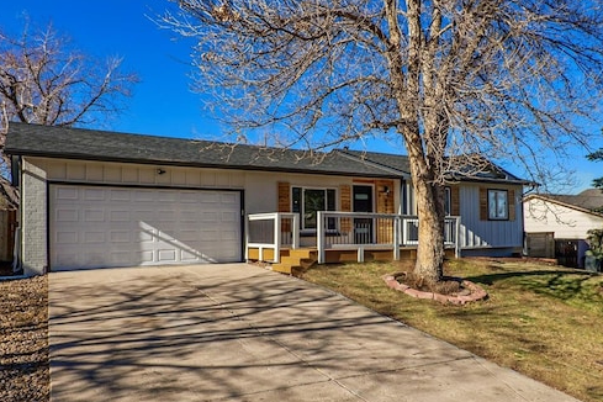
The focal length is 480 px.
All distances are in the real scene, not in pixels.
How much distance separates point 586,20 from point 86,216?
11228mm

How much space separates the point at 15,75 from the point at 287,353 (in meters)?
22.2

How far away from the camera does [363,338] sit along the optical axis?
21.0 feet

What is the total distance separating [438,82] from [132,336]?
5.72 metres

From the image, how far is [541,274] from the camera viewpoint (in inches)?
468

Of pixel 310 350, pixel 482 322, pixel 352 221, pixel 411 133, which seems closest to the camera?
pixel 310 350

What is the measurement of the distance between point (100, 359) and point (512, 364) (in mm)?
4720

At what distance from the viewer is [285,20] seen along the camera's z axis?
7.98 metres

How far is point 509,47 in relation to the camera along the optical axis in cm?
908

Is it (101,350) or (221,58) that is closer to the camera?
(101,350)

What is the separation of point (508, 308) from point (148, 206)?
851 cm

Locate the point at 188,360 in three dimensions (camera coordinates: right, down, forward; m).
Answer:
(-1.22, 1.73, 5.25)

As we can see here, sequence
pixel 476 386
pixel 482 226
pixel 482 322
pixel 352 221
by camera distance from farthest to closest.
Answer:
pixel 482 226 > pixel 352 221 > pixel 482 322 > pixel 476 386

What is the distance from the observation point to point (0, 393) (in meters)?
4.37

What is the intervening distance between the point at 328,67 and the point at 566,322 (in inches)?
234

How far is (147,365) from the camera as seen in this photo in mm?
5058

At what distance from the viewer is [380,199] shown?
1587cm

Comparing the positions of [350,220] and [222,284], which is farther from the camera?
[350,220]

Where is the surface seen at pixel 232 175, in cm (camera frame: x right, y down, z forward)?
(-184, -67, 1317)

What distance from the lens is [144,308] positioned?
7493 millimetres

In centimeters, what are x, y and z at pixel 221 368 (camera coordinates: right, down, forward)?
(-84, 176, 507)

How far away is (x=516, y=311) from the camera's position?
8183 mm

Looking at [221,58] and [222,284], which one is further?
[222,284]
